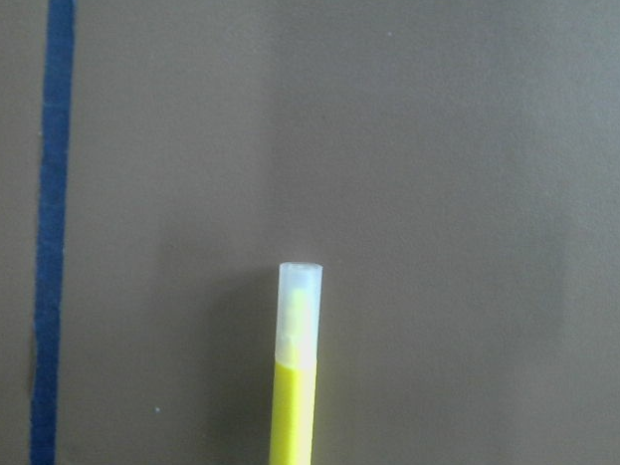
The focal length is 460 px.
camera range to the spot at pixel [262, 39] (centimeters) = 16
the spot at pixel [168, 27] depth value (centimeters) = 16
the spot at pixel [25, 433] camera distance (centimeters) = 18
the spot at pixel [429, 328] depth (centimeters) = 18
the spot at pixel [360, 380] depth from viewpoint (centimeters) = 18
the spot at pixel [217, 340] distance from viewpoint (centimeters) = 18
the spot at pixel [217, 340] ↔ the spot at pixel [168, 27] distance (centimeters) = 12
